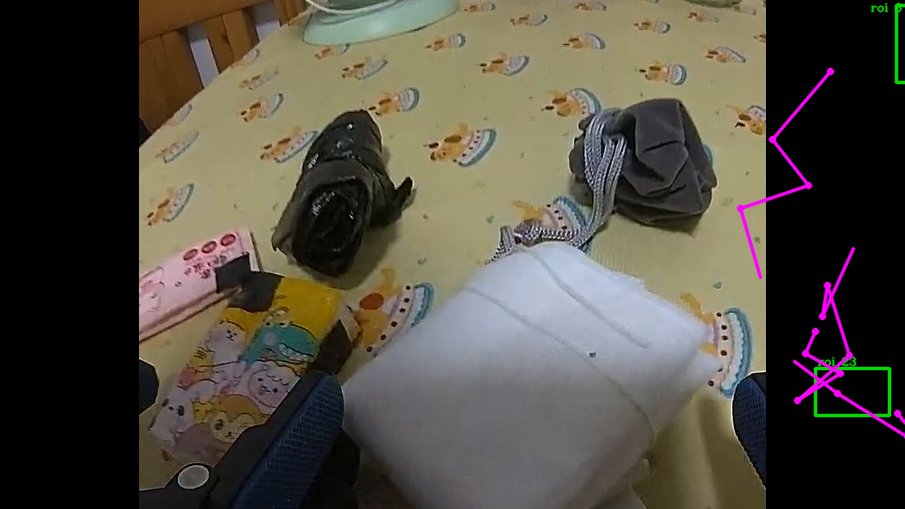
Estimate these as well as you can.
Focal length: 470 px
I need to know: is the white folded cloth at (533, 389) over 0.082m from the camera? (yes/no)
Yes
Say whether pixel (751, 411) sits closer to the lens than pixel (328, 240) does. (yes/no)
Yes
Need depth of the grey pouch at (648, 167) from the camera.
About 0.155m
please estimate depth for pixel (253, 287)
About 0.161m
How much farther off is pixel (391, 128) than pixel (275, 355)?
About 0.141m
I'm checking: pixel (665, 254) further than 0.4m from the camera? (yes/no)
No
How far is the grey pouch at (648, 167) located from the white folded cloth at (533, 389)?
About 0.094m
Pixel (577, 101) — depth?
About 0.273m
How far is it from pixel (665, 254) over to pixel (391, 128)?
About 0.178m
